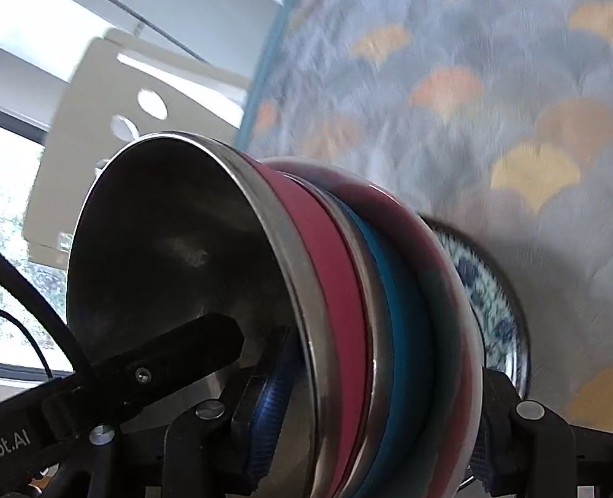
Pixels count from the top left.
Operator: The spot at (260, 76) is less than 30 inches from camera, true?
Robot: yes
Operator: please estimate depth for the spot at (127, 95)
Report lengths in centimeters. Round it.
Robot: 47
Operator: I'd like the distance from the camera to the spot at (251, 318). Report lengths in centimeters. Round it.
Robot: 14
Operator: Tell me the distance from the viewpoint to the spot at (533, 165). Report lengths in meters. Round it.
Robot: 0.19
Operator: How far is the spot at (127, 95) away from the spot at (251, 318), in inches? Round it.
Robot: 19
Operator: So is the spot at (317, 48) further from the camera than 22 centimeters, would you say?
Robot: yes
